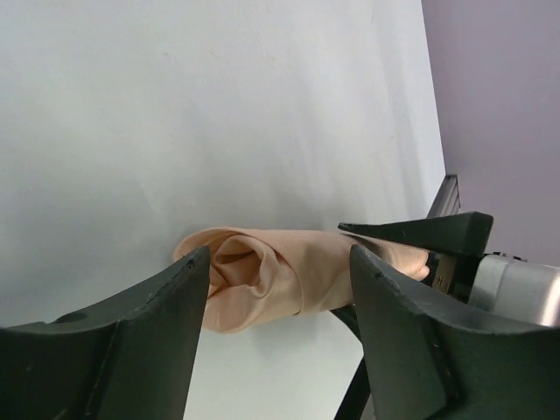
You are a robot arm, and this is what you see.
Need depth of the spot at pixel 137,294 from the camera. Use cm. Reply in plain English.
The image puts the spot at pixel 137,294 at a depth of 9.1 centimetres.
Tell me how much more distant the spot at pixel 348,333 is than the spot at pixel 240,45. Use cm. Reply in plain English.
Depth-wise, the spot at pixel 348,333 exceeds the spot at pixel 240,45 by 11.0 centimetres.
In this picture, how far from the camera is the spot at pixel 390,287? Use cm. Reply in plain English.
Relative to the camera, the spot at pixel 390,287 sits at a depth of 9.6 centimetres.
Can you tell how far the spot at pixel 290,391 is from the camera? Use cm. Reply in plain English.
Along the camera's viewing axis, the spot at pixel 290,391 is 22.5 centimetres out.
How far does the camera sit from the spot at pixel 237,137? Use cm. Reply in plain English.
The depth of the spot at pixel 237,137 is 18.8 centimetres.
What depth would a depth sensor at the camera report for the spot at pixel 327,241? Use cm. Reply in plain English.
The spot at pixel 327,241 has a depth from the camera of 21.3 centimetres.
